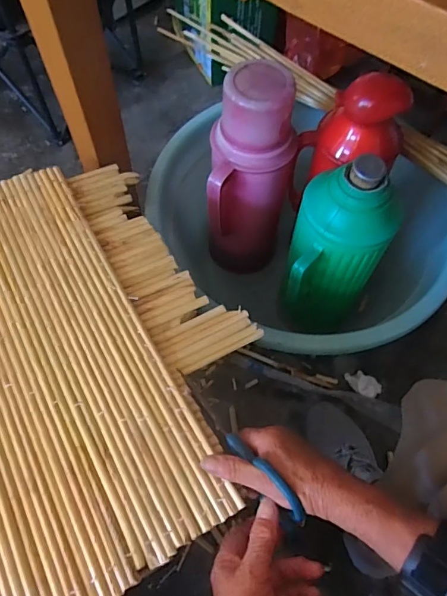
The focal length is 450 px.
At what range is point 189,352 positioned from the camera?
458 mm

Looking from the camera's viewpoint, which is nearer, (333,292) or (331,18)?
(331,18)

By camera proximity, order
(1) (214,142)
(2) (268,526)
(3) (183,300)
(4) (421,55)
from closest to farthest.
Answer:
(4) (421,55) → (2) (268,526) → (3) (183,300) → (1) (214,142)

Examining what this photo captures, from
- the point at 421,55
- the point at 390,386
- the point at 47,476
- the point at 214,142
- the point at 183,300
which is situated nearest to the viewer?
the point at 421,55

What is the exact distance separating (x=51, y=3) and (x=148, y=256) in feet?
0.837

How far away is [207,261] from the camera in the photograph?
0.843 m

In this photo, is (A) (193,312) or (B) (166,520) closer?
(B) (166,520)

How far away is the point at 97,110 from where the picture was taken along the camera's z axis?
539 millimetres

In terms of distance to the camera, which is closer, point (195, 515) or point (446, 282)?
point (195, 515)

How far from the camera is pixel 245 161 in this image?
1.998ft

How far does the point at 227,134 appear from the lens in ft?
1.946

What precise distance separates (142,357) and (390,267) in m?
0.529

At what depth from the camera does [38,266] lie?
1.609ft

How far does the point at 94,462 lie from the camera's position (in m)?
0.397

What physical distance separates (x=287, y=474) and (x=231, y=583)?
8.6cm

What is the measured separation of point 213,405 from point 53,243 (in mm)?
372

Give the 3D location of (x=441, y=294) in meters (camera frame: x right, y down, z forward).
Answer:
(0.302, -0.005, 0.623)

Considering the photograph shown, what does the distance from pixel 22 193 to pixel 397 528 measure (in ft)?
1.669

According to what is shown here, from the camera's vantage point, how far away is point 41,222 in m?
0.518

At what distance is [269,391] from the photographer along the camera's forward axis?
0.744 metres

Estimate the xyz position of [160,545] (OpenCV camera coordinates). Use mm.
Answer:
(-52, 201, 366)

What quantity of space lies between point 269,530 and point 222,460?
6.5cm

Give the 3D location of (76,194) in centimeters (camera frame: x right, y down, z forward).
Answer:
(-17.7, -12.4, 54.1)
